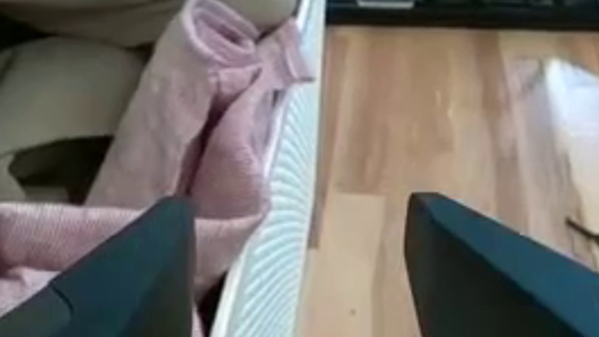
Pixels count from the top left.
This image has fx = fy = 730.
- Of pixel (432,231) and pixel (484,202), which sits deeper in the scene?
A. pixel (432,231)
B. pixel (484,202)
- B
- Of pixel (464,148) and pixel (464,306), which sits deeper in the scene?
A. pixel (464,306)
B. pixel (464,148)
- B
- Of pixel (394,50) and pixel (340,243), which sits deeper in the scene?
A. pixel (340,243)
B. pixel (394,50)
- B
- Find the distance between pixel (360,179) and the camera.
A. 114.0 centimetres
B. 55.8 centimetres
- B
